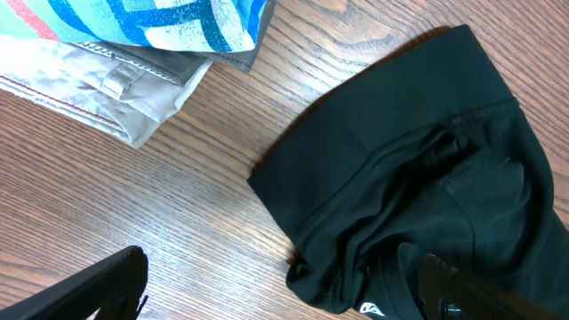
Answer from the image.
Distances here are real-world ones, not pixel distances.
what is distance between the point at [261, 15] and the point at [286, 214]
Reply in plain English.
Answer: As the crow flies, the point at [261, 15] to the point at [286, 214] is 134 mm.
what is distance between the point at [341, 190] and the point at [253, 57]
Reply in plain English.
Answer: As the crow flies, the point at [341, 190] to the point at [253, 57] is 110 mm.
what is distance between the point at [48, 72] and the point at [500, 208]
Reply in plain English.
Answer: As the crow flies, the point at [48, 72] to the point at [500, 208] is 294 mm.
which one is more distant the point at [341, 190] or the point at [261, 15]
Reply in plain English.
Answer: Between the point at [341, 190] and the point at [261, 15], the more distant from the lens is the point at [341, 190].
Okay, how far behind the point at [253, 57] does the point at [256, 279] sit? Reply in plain English.
Answer: Along the depth axis, the point at [256, 279] lies beyond the point at [253, 57] by 90 mm.
Give the depth of the point at [500, 208] relative to the camera. Reply in plain English.
Answer: By my estimate, the point at [500, 208] is 193 mm from the camera.
If I'm looking through this camera, how far away is the point at [286, 214]? Reply in plain English.
Answer: From where the picture was taken, the point at [286, 214] is about 214 mm away.
